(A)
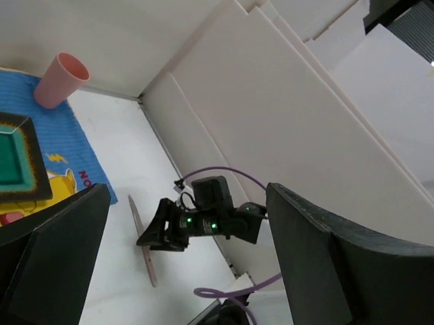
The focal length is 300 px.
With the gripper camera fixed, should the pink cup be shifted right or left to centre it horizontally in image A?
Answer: right
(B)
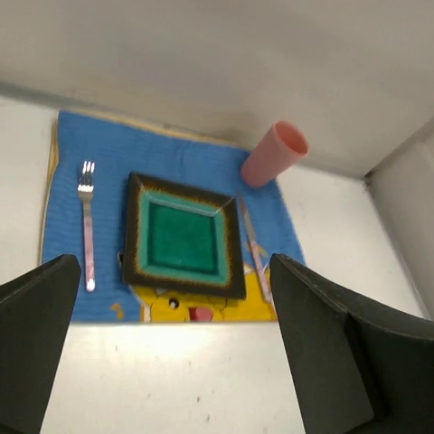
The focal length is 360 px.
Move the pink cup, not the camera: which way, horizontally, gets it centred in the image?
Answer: left
